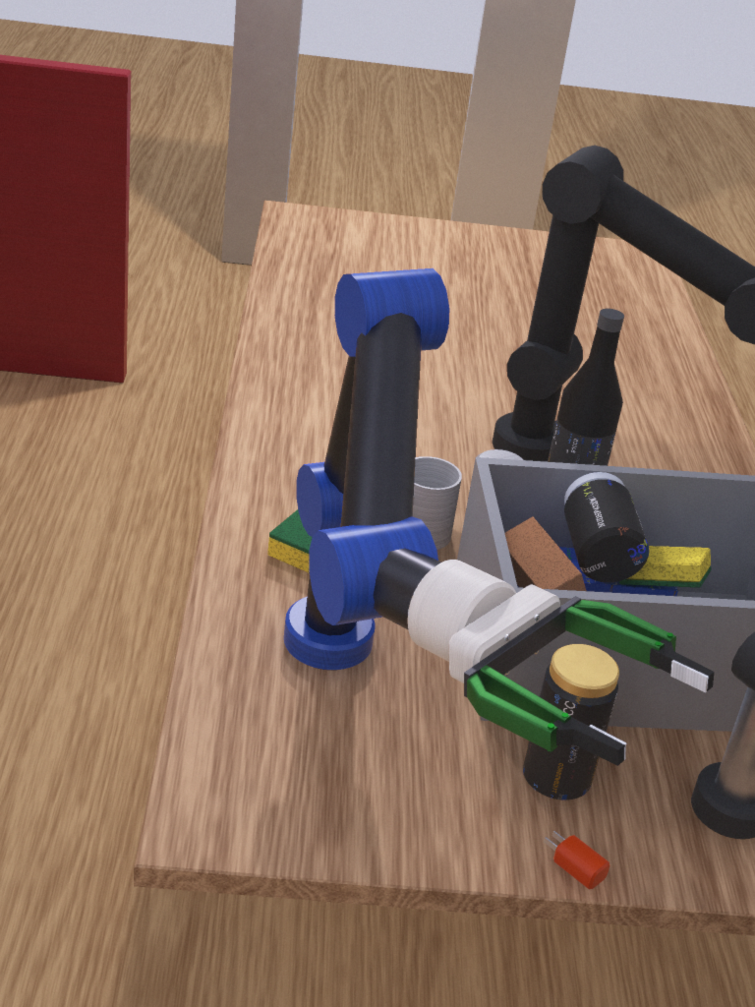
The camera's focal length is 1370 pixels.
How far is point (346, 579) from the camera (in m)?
1.055
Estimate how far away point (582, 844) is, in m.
1.298
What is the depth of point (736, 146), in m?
5.287
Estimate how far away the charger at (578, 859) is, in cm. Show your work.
Physical span ~ 5.2 cm
Edges: (559, 844), (603, 879)
Apparent span = sqrt((603 - 559)**2 + (879 - 844)**2) = 56 px
Depth = focal length * physical span / apparent span = 1370 * 5.2 / 56 = 127.2 cm
